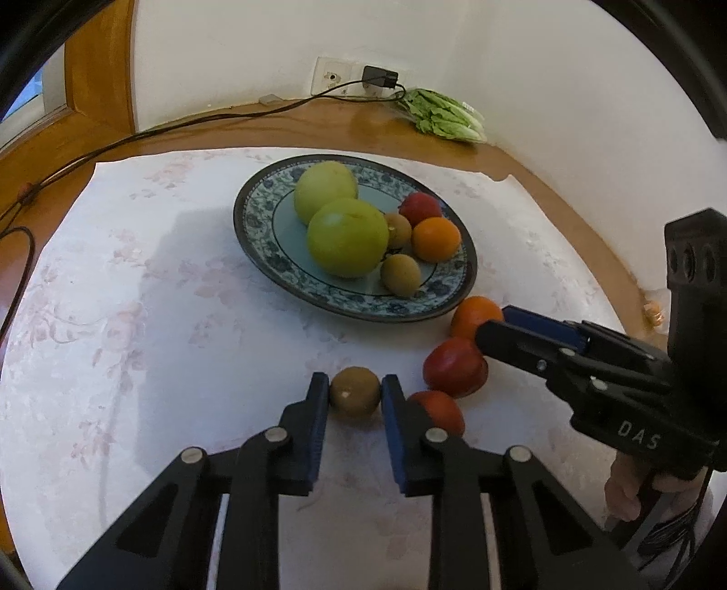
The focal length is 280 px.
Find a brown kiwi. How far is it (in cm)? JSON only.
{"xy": [355, 393], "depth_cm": 11.2}
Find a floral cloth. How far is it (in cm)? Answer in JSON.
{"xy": [136, 345], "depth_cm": 11.3}
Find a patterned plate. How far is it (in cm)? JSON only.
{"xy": [291, 268], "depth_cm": 15.6}
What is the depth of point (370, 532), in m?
0.095
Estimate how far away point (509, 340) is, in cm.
11.7
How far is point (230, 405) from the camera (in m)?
0.113
